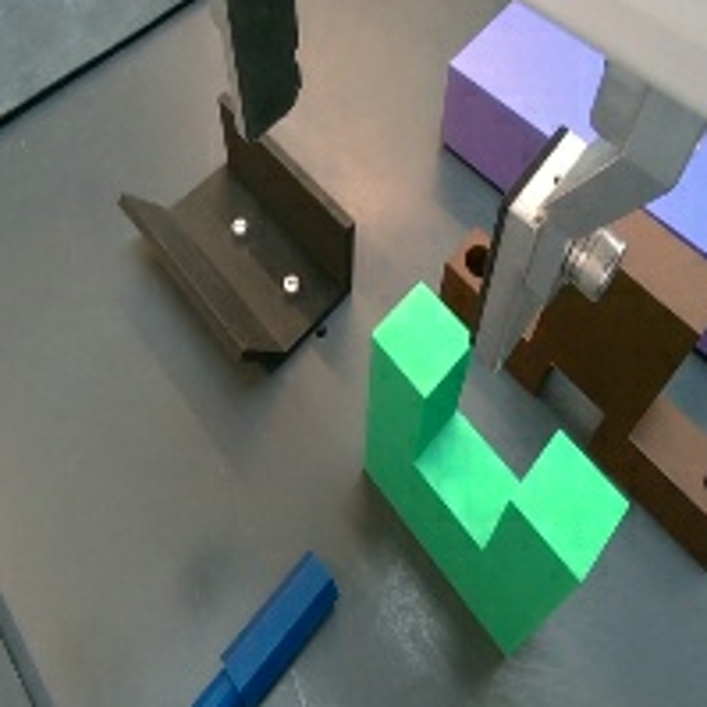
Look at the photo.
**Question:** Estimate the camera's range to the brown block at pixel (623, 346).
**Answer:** It's roughly 25.7 cm from the lens.

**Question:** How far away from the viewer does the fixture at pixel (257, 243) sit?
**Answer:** The camera is 35.9 cm from the fixture at pixel (257, 243).

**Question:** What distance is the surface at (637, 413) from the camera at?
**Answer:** I'd estimate 27.1 cm.

